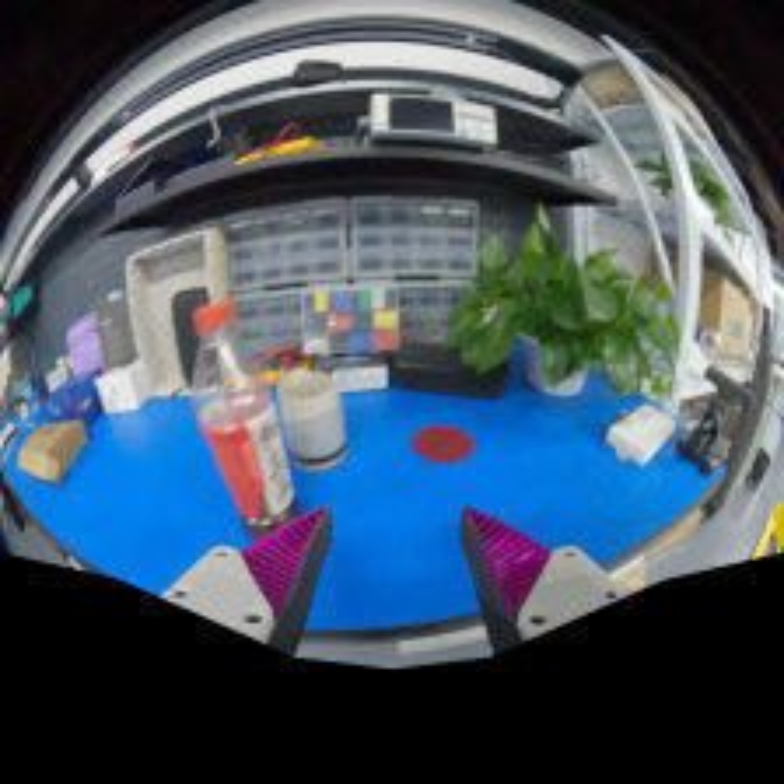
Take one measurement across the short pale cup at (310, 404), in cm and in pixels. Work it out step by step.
Physical size ≈ 12.2 cm
Edges: (304, 371), (321, 464)
Apparent size = sqrt((321 - 304)^2 + (464 - 371)^2) = 95 px
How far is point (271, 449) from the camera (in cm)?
22.5
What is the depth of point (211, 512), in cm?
29.4
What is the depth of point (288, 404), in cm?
34.1
